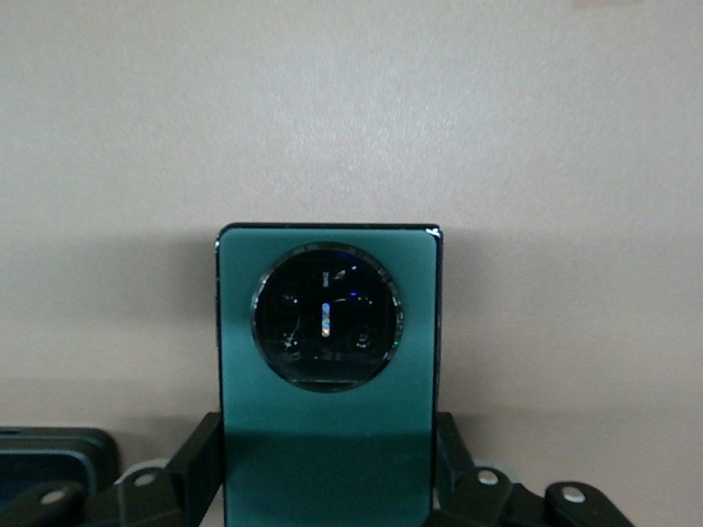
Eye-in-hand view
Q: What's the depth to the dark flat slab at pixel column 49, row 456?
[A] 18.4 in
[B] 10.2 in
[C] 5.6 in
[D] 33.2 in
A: [C] 5.6 in
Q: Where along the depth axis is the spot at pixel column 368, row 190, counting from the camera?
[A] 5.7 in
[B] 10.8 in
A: [A] 5.7 in
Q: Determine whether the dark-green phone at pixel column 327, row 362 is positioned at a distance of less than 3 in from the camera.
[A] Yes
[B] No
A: [B] No
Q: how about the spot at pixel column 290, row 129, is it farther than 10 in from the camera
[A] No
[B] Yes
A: [A] No
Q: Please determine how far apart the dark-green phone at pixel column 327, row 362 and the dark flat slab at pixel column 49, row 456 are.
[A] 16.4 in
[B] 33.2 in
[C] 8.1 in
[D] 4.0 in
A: [D] 4.0 in
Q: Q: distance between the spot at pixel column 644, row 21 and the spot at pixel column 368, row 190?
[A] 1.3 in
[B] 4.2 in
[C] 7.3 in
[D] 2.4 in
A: [B] 4.2 in
